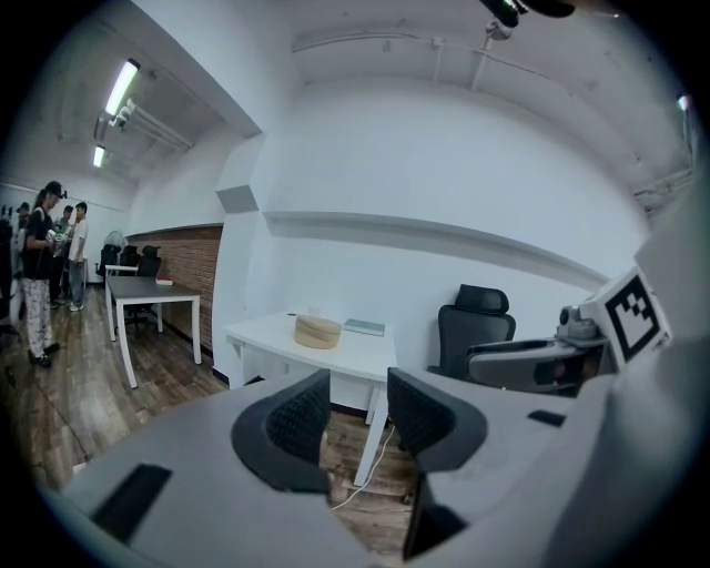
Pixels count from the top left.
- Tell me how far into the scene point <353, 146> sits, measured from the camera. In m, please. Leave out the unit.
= 0.992
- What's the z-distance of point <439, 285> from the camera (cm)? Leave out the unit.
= 103.7
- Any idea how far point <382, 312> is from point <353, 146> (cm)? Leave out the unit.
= 118.3
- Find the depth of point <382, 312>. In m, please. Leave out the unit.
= 1.102
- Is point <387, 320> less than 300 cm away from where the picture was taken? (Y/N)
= Y.
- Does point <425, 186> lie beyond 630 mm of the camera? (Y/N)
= Y.
